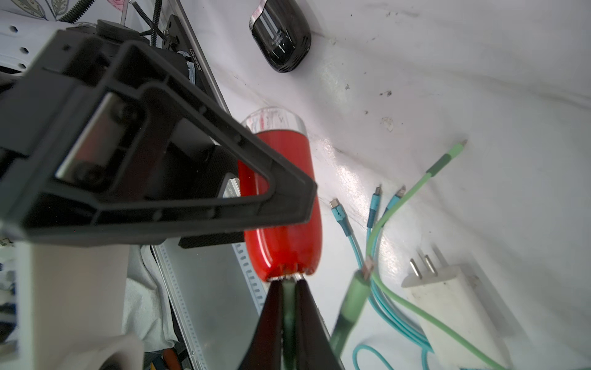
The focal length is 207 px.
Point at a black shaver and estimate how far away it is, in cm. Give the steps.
Pixel: (280, 42)
Edges: (257, 45), (306, 18)
Apparent size = √((306 - 257)² + (45 - 18)²) = 56 px
Real size ≈ 5.5 cm
Distance from the camera = focal length · real size / apparent size = 207 · 5.5 / 56 = 20.3 cm
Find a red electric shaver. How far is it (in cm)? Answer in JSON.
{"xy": [282, 231], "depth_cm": 7.4}
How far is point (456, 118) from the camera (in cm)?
15.5
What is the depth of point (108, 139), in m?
0.061
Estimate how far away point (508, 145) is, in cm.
14.1
